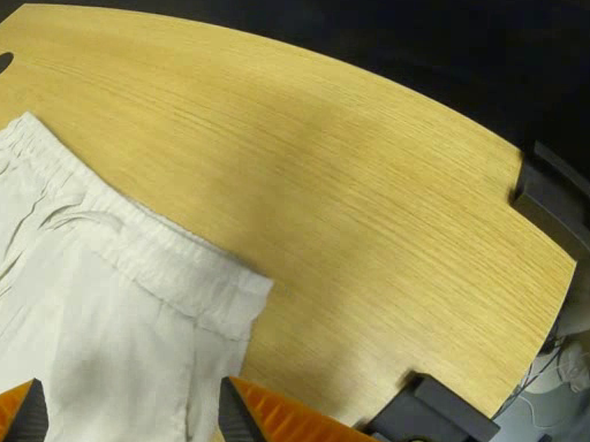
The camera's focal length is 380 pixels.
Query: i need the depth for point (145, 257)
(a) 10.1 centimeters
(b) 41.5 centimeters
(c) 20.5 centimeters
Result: (c)
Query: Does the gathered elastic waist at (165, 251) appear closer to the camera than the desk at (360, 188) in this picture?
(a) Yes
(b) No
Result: (a)
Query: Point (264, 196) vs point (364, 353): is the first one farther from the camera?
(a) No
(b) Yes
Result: (b)
